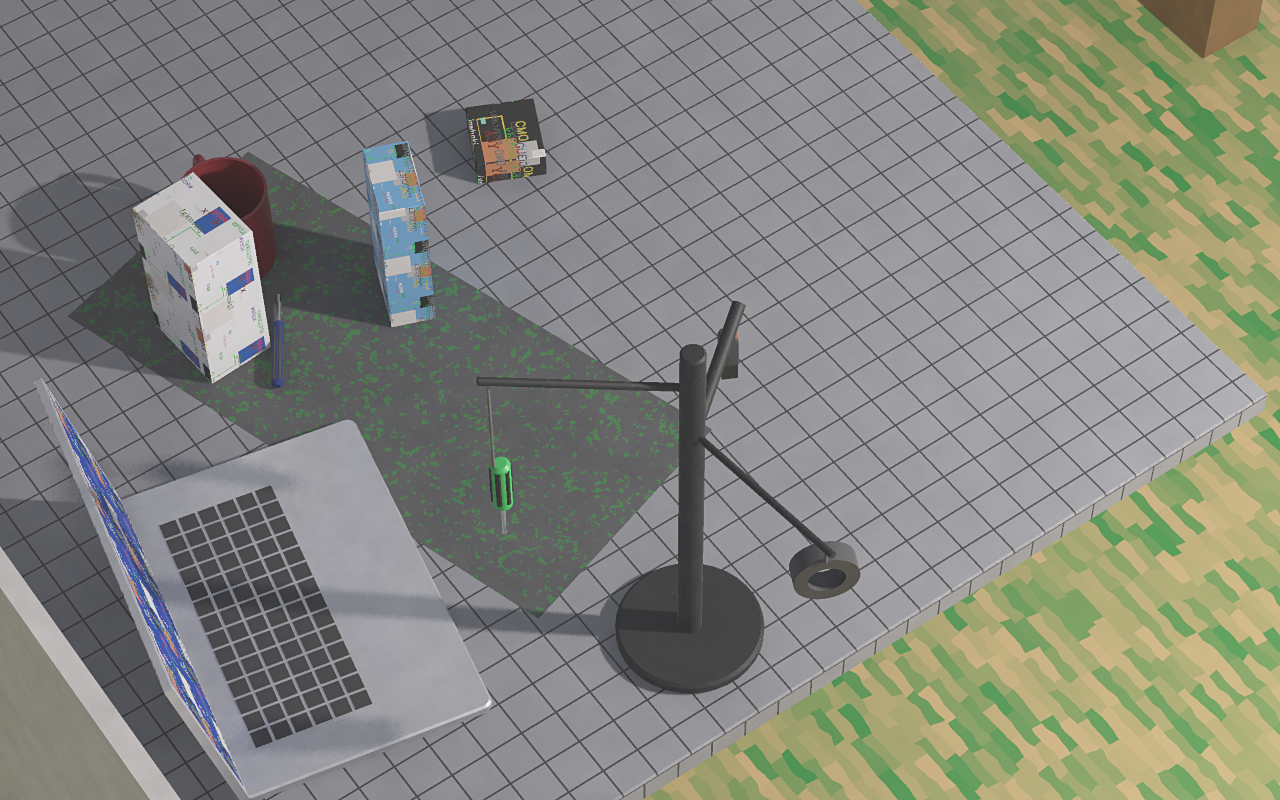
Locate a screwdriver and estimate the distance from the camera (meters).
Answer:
(278,348), 3.074 meters

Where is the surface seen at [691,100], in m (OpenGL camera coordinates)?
(0.054, 0.311, -3.282)

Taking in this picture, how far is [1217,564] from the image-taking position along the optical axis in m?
4.051

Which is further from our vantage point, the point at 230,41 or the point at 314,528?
the point at 230,41

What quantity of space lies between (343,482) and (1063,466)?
68.2cm

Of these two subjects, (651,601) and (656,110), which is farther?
(656,110)

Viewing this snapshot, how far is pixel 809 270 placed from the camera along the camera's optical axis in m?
3.145

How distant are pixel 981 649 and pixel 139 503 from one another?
1371mm

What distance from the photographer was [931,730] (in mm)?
3905

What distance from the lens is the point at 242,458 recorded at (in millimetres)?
2996

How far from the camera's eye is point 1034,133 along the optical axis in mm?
4495

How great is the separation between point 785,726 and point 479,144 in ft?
3.363

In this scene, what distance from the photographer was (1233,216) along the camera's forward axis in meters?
4.400

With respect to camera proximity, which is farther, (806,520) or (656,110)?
(656,110)

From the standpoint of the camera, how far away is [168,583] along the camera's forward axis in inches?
114.60

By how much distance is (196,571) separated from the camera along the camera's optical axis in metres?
2.917

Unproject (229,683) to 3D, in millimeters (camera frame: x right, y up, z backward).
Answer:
(-370, -255, -2844)

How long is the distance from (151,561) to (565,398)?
0.428 meters
